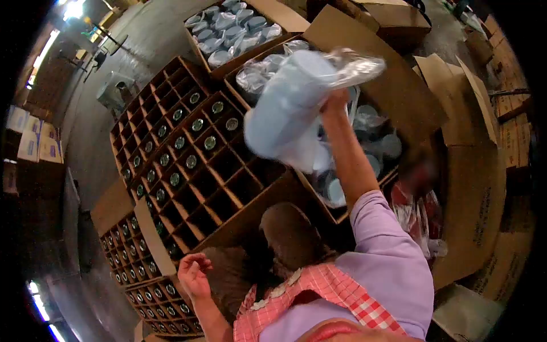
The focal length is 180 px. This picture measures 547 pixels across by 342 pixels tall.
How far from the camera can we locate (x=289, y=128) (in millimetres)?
373

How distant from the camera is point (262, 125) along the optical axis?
1.297 feet

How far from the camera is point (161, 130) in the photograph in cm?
70.4

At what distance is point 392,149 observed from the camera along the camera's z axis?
0.53 metres

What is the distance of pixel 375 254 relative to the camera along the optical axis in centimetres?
20.0

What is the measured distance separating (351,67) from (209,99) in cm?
60.9

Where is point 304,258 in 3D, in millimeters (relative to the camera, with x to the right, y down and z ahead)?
(84, 213, 395)

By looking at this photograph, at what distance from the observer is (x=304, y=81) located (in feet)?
0.84

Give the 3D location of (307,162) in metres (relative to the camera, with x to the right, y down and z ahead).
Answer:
(0.097, -0.028, 0.465)

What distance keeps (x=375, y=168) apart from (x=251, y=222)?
1.569 feet

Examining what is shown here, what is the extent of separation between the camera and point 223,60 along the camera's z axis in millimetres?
633

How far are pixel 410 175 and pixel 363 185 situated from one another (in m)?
0.37

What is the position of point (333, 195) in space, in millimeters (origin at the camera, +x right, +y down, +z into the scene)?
(204, 76, 545)

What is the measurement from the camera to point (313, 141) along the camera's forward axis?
0.44 meters

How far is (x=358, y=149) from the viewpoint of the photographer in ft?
1.10
